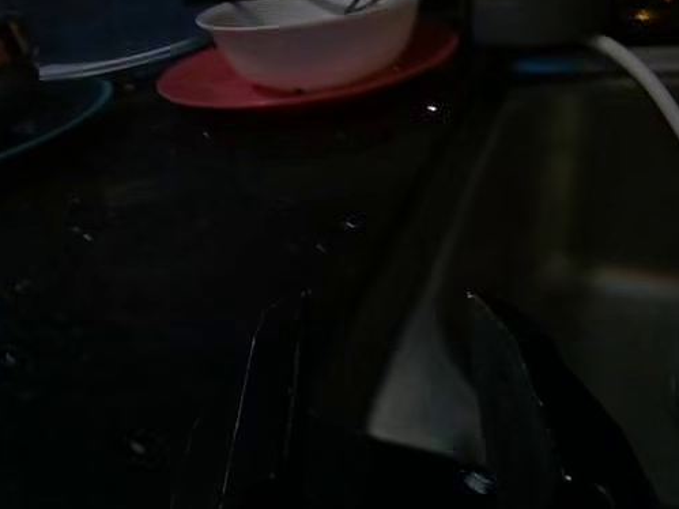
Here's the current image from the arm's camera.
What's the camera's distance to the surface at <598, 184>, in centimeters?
Close to 43.5 cm.
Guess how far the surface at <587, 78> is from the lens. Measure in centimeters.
It's roughly 41.6 cm from the lens.
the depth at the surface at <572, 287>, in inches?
Maybe 18.9 in.
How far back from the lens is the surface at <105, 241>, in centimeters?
The depth is 23.9 cm.
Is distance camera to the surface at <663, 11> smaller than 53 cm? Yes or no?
yes
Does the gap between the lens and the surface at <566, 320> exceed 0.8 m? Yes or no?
no
